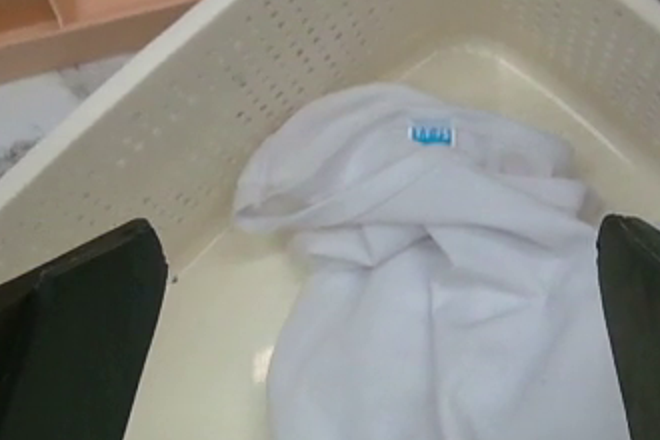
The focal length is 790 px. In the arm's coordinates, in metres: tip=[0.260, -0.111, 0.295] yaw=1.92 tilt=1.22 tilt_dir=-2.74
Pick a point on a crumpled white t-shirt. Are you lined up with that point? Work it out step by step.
Crumpled white t-shirt: at (431, 387)
Where the gripper would land if it went straight down: (466, 340)
Error right in the image ≈ -0.017 m
Error up in the image ≈ -0.020 m
Image right, in the arm's axes = (cos(yaw), sin(yaw)) = (cos(1.92), sin(1.92)) = (-0.342, 0.940)
Image up, in the arm's axes = (-sin(yaw), cos(yaw)) = (-0.940, -0.342)
Move = error right × image right + error up × image up = -0.017 × (-0.342, 0.940) + (-0.020) × (-0.940, -0.342) = (0.025, -0.009) m
New position = tip + move = (0.260, -0.111) + (0.025, -0.009) = (0.285, -0.120) m
Distance to move = √(0.025² + (-0.009)²) = 0.027 m
Lined up (within 0.02 m)? 0.027 ≥ 0.02, so no
